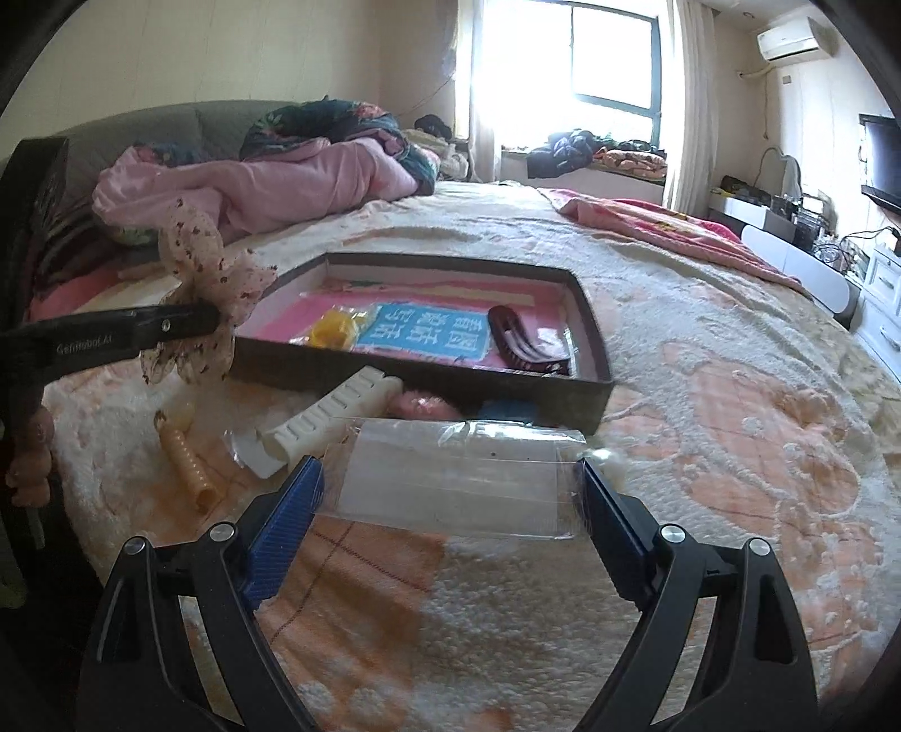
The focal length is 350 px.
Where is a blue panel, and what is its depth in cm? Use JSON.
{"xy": [428, 333], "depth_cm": 29.1}
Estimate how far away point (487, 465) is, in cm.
10.8
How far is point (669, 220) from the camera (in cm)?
104.1
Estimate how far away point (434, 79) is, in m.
2.106
